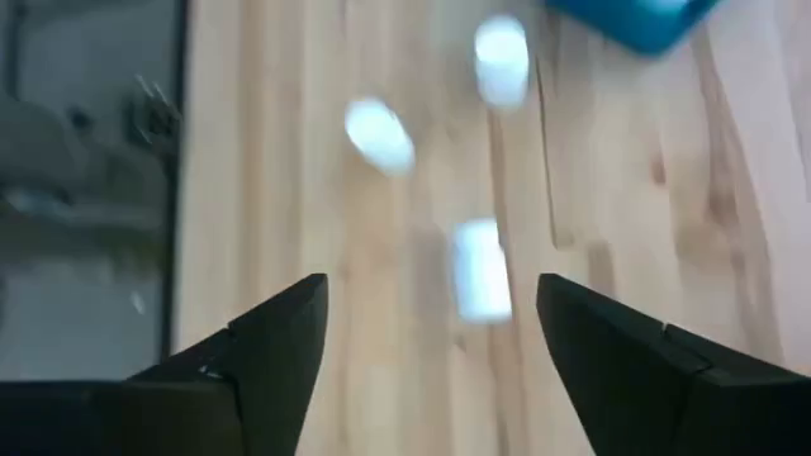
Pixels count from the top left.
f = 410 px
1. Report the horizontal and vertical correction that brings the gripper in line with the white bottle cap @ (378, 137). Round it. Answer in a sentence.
Shift 3cm left and 1cm up.
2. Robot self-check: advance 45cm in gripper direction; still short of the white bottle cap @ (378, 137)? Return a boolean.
False
